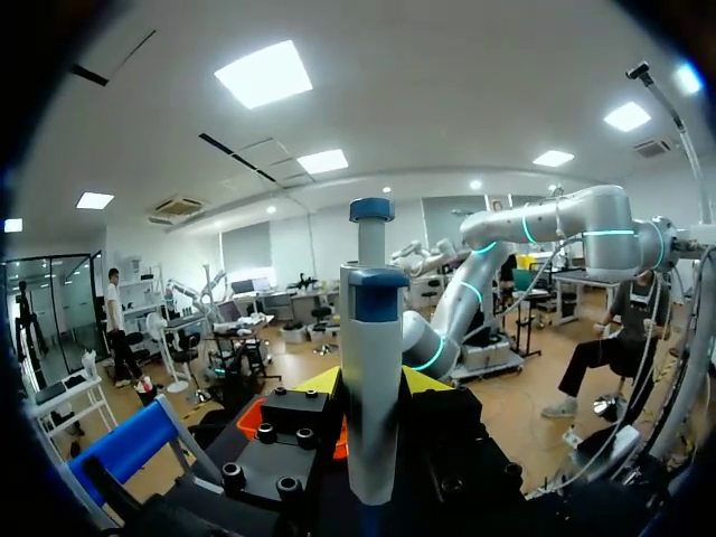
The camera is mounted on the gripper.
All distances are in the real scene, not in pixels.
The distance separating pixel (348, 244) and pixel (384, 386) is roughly 5.2 meters.
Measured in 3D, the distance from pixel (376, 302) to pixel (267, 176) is 3.6 meters.
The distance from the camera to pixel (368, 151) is 2.8 meters.
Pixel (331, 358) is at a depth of 2.9 meters.
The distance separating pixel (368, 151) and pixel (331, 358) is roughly 2.8 meters.
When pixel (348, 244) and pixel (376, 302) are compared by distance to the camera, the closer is pixel (376, 302).
